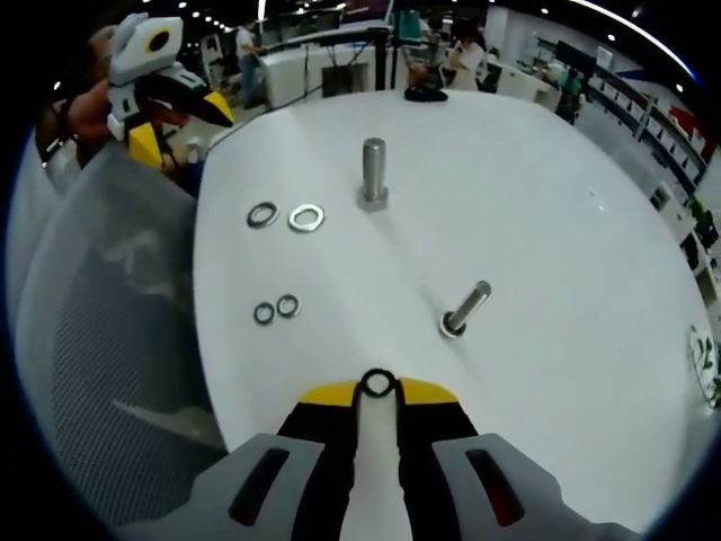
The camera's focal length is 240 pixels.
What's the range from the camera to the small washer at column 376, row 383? 0.135 metres
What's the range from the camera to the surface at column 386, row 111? 0.370 metres
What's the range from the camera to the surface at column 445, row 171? 0.259 metres
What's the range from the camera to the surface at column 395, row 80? 1.598 metres
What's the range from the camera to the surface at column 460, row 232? 0.208 metres
